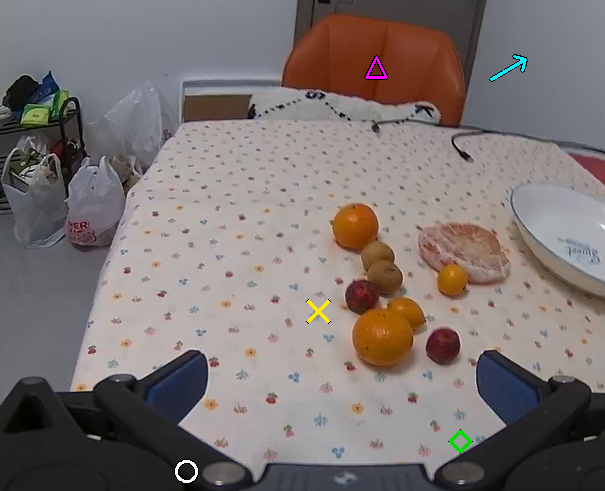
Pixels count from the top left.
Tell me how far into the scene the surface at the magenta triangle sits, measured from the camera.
1029 millimetres
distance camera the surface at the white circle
61 millimetres
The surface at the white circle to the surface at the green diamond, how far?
208 millimetres
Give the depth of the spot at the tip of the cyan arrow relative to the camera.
1373 millimetres
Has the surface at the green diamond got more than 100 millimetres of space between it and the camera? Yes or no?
yes
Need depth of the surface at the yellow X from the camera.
302 millimetres
